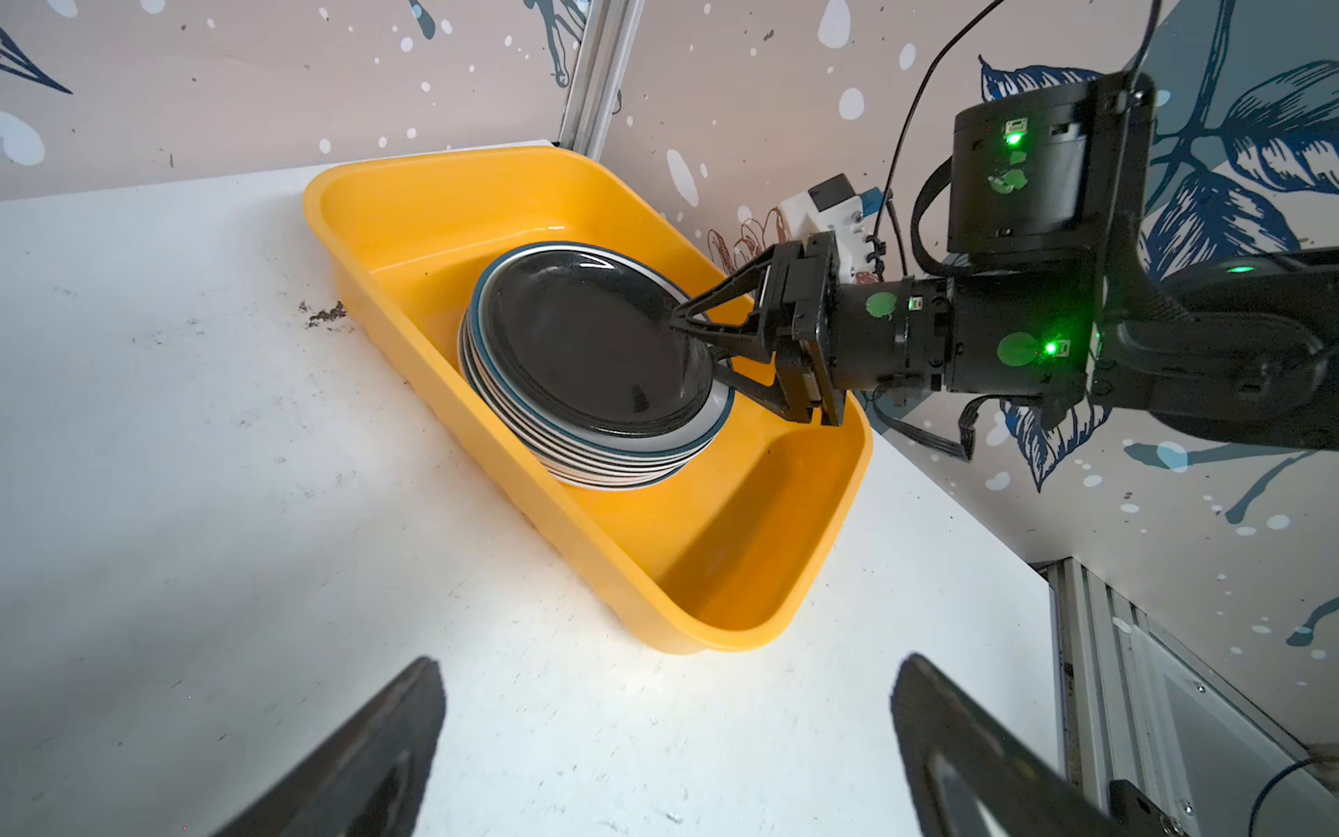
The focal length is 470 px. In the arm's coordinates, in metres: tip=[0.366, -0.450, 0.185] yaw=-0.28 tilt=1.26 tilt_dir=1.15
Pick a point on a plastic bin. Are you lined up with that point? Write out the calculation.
Plastic bin: pixel (699, 553)
Going straight down, the gripper lands at: (513, 796)
Error right in the image: about 0.095 m
Error up in the image: about 0.124 m
Image right, in the arm's axes = (cos(yaw), sin(yaw)) = (cos(-0.28), sin(-0.28)) = (0.961, -0.276)
Image up, in the arm's axes = (-sin(yaw), cos(yaw)) = (0.276, 0.961)
Move = error right * image right + error up * image up = 0.095 * (0.961, -0.276) + 0.124 * (0.276, 0.961) = (0.126, 0.093) m
Target = tip + move = (0.366, -0.450) + (0.126, 0.093) = (0.492, -0.357) m
Length of the move = sqrt(0.126^2 + 0.093^2) = 0.157 m
Lined up (within 0.02 m)? 0.157 >= 0.02, so no
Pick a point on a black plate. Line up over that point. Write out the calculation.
Black plate: pixel (574, 306)
Going straight down, the gripper lands at: (513, 796)
Error right in the image: about -0.022 m (measured in the arm's xy plane; from this camera angle, the point appears right of the landing spot)
Error up in the image: about 0.240 m
Image right, in the arm's axes = (cos(yaw), sin(yaw)) = (cos(-0.28), sin(-0.28)) = (0.961, -0.276)
Image up, in the arm's axes = (-sin(yaw), cos(yaw)) = (0.276, 0.961)
Move = error right * image right + error up * image up = -0.022 * (0.961, -0.276) + 0.240 * (0.276, 0.961) = (0.045, 0.237) m
Target = tip + move = (0.366, -0.450) + (0.045, 0.237) = (0.411, -0.213) m
Length of the move = sqrt(0.045^2 + 0.237^2) = 0.241 m
Lined up to begin with (within 0.02 m)? 0.241 >= 0.02, so no
